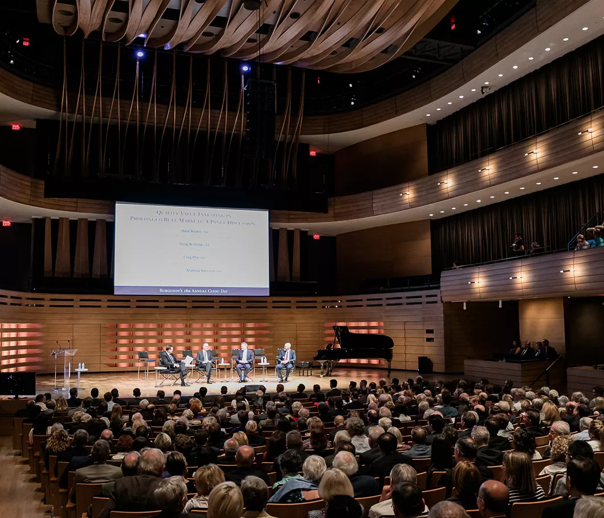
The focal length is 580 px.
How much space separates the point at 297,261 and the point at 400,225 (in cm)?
438

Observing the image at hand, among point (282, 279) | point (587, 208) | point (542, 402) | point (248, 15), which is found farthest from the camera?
point (282, 279)

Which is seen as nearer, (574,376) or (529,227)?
(574,376)

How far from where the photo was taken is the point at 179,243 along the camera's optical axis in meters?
18.6

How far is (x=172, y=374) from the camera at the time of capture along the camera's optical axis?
18.3m

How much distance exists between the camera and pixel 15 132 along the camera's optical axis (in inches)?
800

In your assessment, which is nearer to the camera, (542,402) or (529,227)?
(542,402)

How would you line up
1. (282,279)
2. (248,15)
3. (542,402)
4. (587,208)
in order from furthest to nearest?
(282,279) → (587,208) → (248,15) → (542,402)

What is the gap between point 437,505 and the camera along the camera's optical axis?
2709mm

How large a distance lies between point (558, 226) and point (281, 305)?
33.3 feet

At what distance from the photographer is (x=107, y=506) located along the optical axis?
4.00 metres

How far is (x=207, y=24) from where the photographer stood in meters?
13.2

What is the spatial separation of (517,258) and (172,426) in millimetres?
12550

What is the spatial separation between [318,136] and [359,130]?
168 centimetres

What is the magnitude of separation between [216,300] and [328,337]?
181 inches

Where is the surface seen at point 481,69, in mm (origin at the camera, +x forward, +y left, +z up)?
(16797, -5186, 5483)

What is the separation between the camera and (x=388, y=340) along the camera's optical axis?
17844 mm

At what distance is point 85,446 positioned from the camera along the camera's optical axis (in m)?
6.22

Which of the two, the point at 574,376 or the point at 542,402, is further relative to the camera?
the point at 574,376

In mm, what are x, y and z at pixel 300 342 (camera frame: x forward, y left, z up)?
(22344, 55, -3236)

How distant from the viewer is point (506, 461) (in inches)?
153

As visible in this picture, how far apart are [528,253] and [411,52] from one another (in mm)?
7192

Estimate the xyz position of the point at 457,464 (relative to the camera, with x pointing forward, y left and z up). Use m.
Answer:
(3.86, -1.04, -1.37)
